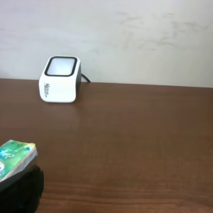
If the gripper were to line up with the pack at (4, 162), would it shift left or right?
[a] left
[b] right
a
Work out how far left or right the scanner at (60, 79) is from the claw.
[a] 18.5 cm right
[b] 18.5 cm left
b
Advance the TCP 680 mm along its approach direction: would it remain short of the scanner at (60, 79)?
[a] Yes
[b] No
b
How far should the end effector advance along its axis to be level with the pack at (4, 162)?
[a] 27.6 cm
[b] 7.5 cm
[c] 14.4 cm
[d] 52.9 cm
c
